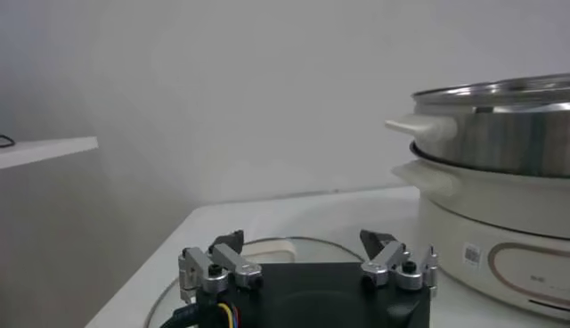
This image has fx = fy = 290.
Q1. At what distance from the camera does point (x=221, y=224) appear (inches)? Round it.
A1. 24

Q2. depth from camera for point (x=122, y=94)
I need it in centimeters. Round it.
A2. 67

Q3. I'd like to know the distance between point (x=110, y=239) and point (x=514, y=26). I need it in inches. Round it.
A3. 42

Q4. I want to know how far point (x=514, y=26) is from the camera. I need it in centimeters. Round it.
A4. 59

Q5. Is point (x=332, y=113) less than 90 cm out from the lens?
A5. Yes.

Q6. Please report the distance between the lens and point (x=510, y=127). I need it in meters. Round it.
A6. 0.25

